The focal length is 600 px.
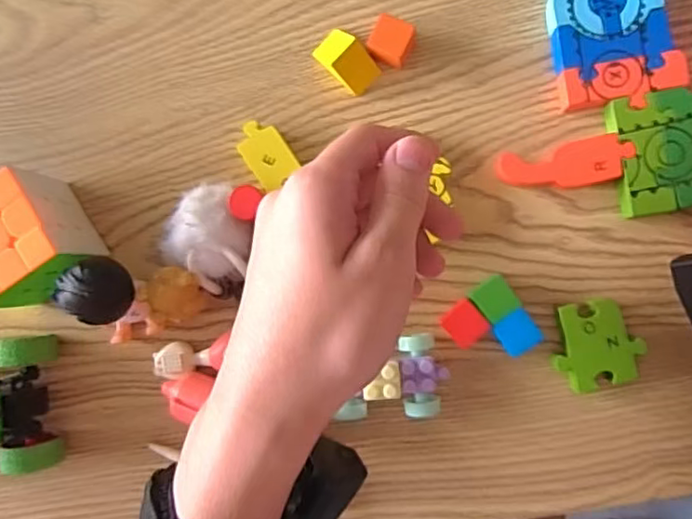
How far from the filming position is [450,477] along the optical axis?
34.3 centimetres

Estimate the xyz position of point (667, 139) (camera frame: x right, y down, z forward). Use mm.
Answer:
(170, -63, 319)

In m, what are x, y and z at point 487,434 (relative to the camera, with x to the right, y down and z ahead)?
(0.080, 0.099, 0.341)

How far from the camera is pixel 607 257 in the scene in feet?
1.10

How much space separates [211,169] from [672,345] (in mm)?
280

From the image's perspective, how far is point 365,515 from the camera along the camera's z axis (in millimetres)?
350

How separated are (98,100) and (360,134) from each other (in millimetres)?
212

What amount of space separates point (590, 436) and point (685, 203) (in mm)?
137

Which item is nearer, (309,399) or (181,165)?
(309,399)

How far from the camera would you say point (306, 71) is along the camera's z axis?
35.8 cm

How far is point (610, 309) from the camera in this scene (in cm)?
32.0

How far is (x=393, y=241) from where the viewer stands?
213mm

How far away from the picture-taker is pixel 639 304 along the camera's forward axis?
333 mm

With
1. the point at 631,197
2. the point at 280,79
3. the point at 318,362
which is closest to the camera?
the point at 318,362

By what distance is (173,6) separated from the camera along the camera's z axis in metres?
0.37

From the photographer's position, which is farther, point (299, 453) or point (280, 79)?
point (280, 79)

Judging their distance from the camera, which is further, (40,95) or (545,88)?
(40,95)

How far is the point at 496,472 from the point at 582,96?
0.698ft

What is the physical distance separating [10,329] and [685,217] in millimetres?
405

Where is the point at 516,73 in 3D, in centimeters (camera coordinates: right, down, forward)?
(9.7, -10.6, 34.4)

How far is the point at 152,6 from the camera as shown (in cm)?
37.0

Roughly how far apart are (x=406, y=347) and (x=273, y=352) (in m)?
0.14

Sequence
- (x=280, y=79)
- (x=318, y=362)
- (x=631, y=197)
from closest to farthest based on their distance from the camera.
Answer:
(x=318, y=362)
(x=631, y=197)
(x=280, y=79)
